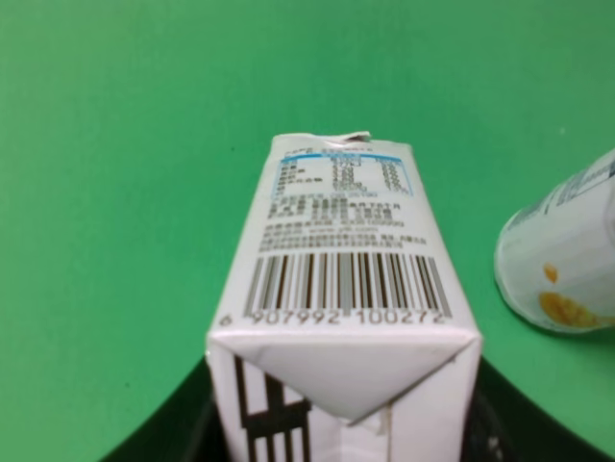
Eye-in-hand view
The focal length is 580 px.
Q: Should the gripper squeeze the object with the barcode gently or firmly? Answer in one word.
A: Gently
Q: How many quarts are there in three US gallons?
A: 12 quarts
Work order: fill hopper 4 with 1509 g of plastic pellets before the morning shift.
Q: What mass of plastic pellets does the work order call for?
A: The work order calls for 1509 g of plastic pellets.
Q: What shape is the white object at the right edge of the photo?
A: Roughly cylindrical
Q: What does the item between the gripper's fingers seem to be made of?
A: It seems to be made of coated paperboard.
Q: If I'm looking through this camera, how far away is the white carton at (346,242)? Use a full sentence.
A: In this image, the depth of the white carton at (346,242) is roughly 95 mm.
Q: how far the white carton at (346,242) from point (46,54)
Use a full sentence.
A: A string stretched from the white carton at (346,242) to point (46,54) would measure 174 mm.
